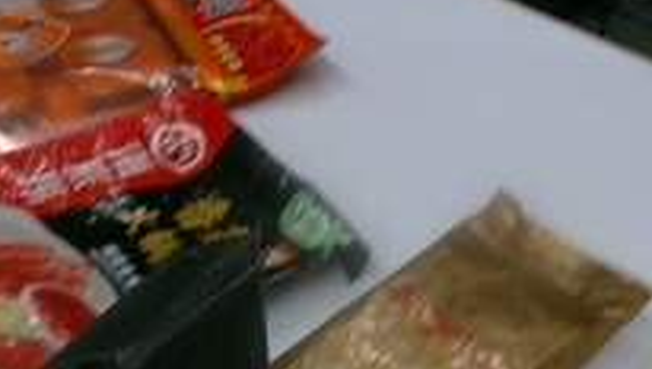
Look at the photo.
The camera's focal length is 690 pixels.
what is distance of the surface at column 551, row 52 to the camera
[centimetres] No need to be exact.
=> 49 centimeters.
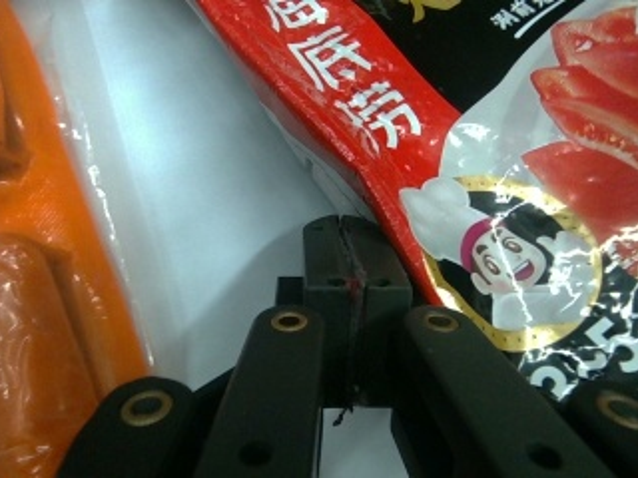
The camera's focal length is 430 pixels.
what is distance of the surface at column 80, row 150 to the camera
[centimetres] No need to be exact.
=> 11 centimeters.
